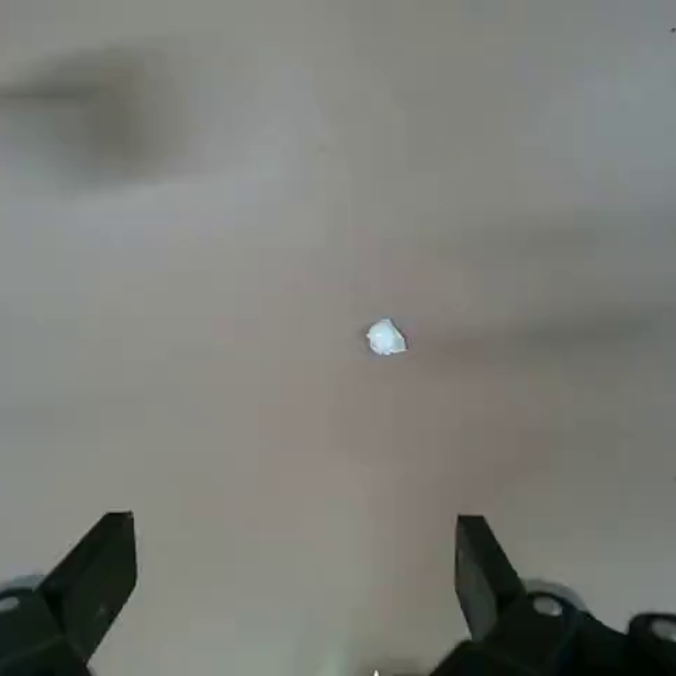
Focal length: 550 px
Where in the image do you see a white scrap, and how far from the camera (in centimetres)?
(x=387, y=340), 52.0 cm
